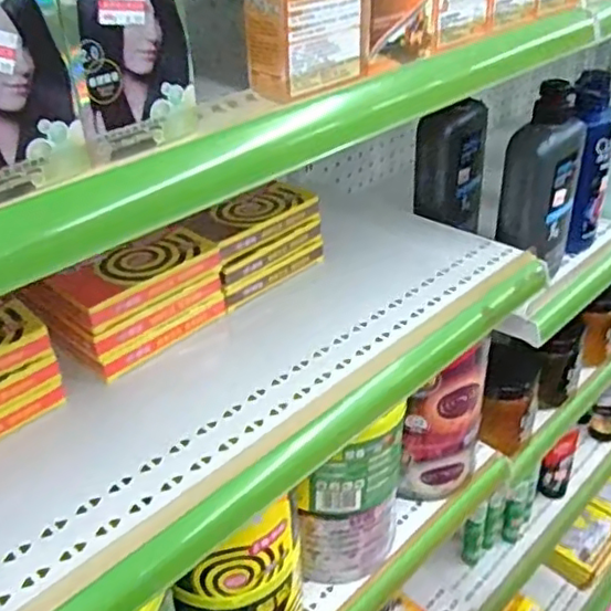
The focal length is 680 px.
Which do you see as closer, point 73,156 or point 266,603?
point 73,156

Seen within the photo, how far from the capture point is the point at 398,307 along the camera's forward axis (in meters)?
0.63

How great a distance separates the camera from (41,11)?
260 millimetres

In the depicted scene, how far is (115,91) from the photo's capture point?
11.70 inches

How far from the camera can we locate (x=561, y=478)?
1247 mm

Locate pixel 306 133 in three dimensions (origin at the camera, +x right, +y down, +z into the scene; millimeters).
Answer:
(0, -102, 400)

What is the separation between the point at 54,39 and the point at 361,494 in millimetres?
498

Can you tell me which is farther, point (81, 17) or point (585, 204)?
point (585, 204)

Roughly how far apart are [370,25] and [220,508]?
318mm

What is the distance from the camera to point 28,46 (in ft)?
0.85

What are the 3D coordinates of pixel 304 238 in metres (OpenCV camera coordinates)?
(-0.002, -0.068, 0.678)

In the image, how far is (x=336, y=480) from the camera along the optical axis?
63.5 centimetres

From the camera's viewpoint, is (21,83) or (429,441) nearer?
(21,83)

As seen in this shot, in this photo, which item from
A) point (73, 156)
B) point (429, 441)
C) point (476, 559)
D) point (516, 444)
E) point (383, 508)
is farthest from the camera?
point (476, 559)

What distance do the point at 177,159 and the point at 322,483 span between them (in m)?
0.39

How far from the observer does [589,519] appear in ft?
5.34

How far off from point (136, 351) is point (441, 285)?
0.29m

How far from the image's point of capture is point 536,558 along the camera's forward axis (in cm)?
117.8

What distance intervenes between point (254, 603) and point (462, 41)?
1.552ft

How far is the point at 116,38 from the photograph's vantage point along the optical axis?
28.9 cm

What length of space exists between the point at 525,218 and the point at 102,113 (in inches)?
20.66

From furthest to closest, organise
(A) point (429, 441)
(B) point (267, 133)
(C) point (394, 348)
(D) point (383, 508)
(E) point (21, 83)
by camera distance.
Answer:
(A) point (429, 441), (D) point (383, 508), (C) point (394, 348), (B) point (267, 133), (E) point (21, 83)

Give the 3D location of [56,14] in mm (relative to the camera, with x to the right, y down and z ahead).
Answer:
(-101, -118, 265)
